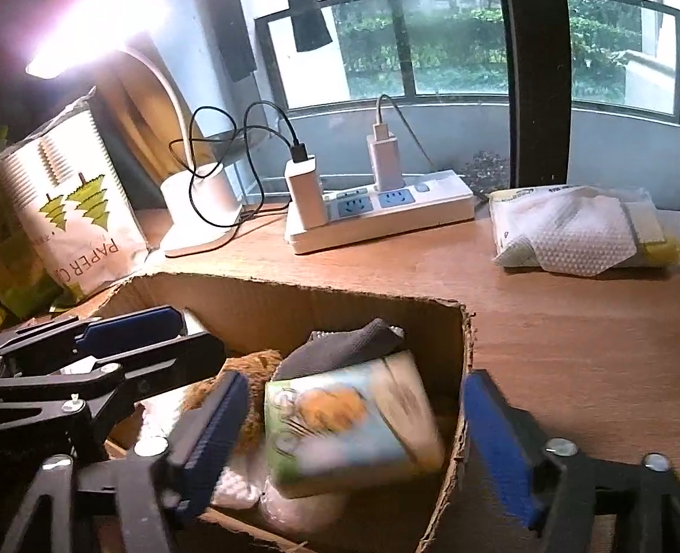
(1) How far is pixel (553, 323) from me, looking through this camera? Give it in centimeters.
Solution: Around 22.3 cm.
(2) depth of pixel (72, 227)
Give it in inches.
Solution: Around 13.0 in.
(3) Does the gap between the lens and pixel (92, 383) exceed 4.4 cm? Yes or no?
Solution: yes
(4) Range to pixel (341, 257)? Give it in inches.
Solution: It's about 13.5 in away.
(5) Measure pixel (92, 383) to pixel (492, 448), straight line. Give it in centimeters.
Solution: I get 12.3 cm.
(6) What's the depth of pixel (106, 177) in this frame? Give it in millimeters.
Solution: Looks like 345 mm.
